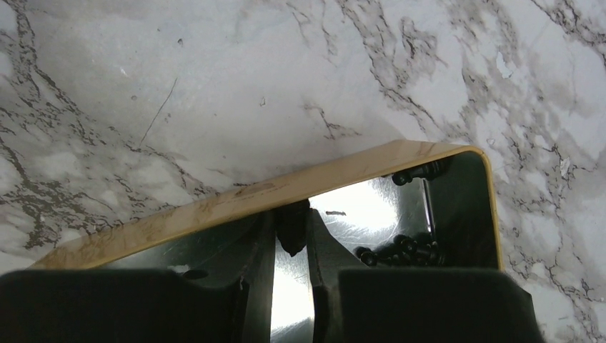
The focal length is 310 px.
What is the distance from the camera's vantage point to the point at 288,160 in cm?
15.6

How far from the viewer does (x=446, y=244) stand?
172 mm

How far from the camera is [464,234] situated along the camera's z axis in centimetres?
15.4

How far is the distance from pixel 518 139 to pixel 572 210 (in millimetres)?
75

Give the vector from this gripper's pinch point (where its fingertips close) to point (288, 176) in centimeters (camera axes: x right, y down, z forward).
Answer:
(-0.1, -1.8, 0.3)

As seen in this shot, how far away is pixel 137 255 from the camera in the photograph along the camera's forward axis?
5.55 inches

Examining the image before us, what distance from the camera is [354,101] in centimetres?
16.0

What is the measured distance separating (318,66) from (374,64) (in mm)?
31

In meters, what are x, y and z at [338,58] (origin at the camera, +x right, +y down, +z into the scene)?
(0.016, -0.058, 0.154)

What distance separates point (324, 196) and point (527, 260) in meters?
0.16

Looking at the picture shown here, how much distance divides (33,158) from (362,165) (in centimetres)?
13.7

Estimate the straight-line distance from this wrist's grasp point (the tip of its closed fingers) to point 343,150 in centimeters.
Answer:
4.4

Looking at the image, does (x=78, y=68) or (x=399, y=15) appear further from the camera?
(x=399, y=15)

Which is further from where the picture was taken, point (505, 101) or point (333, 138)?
point (505, 101)

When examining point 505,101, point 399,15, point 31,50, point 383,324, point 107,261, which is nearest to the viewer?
point 383,324

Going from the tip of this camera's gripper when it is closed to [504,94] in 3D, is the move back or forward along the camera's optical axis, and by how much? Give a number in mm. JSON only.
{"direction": "forward", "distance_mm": 35}

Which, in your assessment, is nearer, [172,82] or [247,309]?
[247,309]

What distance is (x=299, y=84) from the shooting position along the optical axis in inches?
5.96

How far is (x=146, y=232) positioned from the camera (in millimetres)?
115

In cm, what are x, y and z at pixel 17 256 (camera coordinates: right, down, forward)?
(-12.4, 3.5, 13.1)

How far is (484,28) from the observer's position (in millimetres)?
173

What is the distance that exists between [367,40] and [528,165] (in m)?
0.14

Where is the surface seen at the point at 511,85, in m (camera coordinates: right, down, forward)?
(0.124, -0.054, 0.185)

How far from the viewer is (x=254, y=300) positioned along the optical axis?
0.07 metres

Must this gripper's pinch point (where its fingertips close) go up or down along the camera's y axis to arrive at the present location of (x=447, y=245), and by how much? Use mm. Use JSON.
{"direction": "down", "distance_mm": 20}

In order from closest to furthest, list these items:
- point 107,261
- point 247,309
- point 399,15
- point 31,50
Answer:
point 247,309, point 107,261, point 31,50, point 399,15

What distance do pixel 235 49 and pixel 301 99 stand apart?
0.04 m
